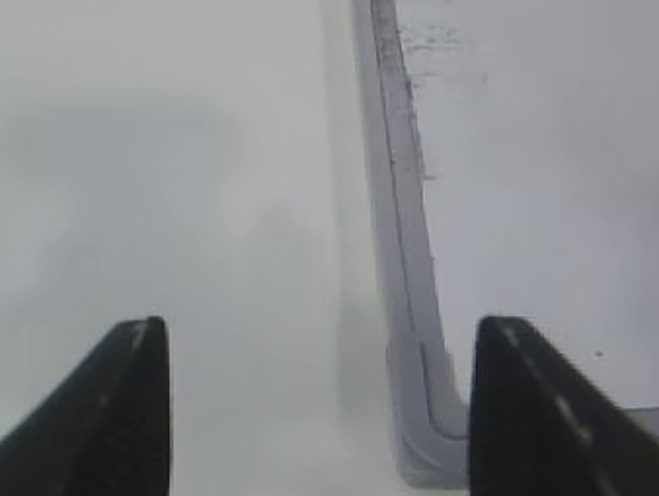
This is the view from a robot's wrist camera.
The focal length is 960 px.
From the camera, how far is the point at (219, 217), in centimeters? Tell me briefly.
36.4 cm.
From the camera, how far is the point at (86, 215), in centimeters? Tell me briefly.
36.5 cm.
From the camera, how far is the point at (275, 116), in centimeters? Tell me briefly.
39.0 cm.
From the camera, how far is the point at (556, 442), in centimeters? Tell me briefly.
9.0 cm.
